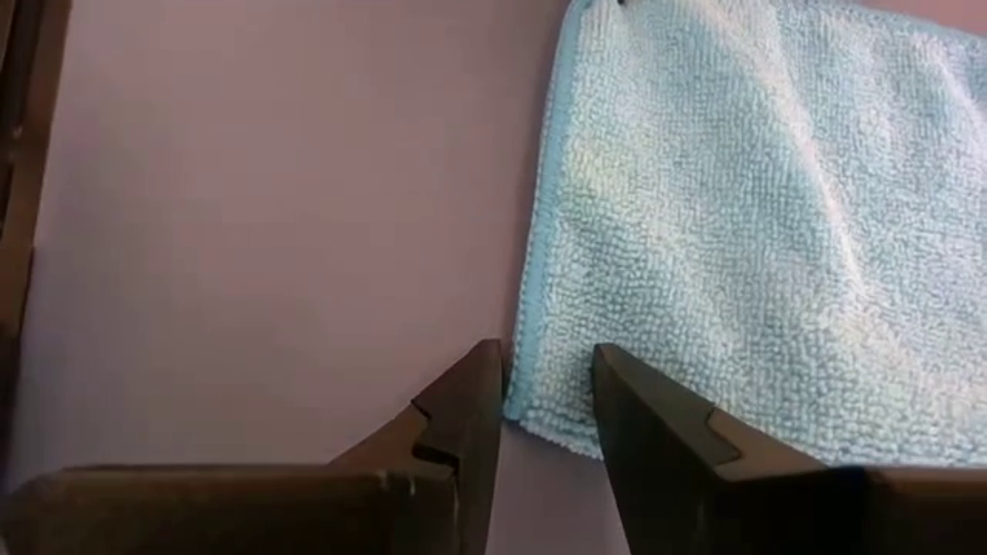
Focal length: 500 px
### How far is the towel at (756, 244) from the tool's pointing line, up or down, in the wrist camera image (centimetres)? Round it. Positive means down.
-2

### Which way should the end effector shift to line up with the towel, left or right?
right

### Tell me whether the jaws would still fall short of the towel once pushed 6 centimetres along their axis. Return a boolean.
false

